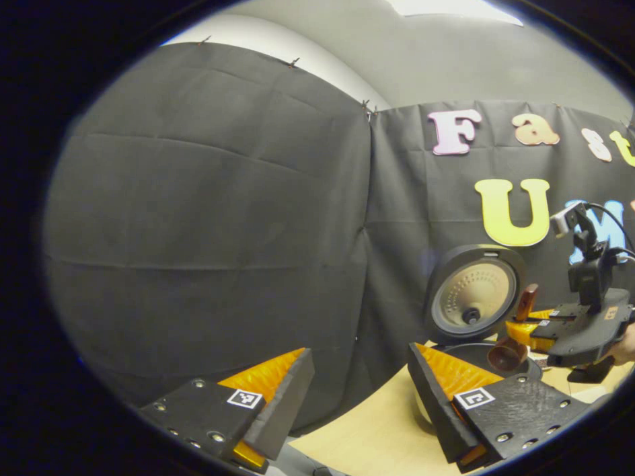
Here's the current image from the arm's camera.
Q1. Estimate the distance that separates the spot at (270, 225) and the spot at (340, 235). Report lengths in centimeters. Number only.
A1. 34.1

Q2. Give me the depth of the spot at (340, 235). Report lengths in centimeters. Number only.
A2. 93.7

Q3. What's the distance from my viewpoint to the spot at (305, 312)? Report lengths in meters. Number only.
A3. 0.784

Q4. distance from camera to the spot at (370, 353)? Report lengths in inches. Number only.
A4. 38.5

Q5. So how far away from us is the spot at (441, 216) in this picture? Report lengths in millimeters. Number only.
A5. 827

